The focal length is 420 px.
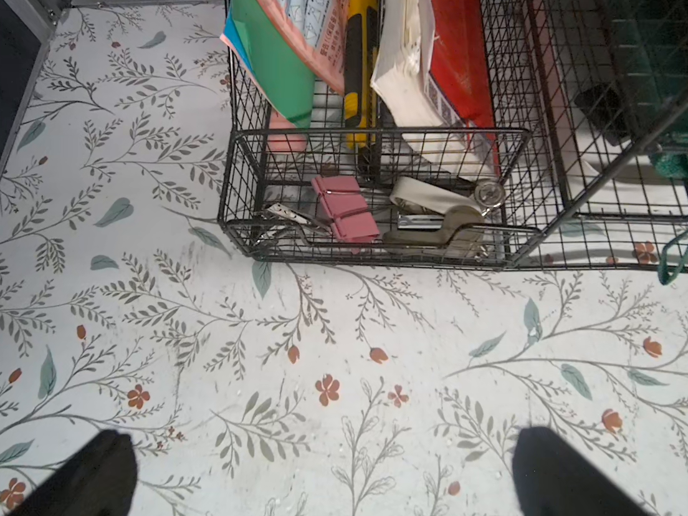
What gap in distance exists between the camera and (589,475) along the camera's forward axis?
8.4 centimetres

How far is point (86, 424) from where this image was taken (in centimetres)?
28.1

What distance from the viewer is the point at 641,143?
158mm

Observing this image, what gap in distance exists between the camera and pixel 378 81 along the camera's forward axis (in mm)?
214

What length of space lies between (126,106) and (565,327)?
1.259 ft

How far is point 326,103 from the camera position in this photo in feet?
1.129

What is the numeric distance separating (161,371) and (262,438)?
0.082m

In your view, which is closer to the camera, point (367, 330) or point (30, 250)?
point (367, 330)

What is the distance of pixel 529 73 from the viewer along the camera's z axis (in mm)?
346

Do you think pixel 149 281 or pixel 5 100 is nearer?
pixel 149 281

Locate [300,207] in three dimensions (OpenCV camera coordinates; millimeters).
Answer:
(-35, -37, 319)

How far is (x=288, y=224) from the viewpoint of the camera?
0.783 ft

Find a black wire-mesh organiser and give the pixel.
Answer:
[374, 194]

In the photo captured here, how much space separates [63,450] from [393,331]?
0.751ft

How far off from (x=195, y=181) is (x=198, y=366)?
13.5 centimetres

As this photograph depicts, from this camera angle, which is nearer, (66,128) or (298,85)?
(298,85)

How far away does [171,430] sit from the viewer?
27.9cm

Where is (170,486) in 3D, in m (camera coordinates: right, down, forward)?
(-0.109, 0.132, 0.271)
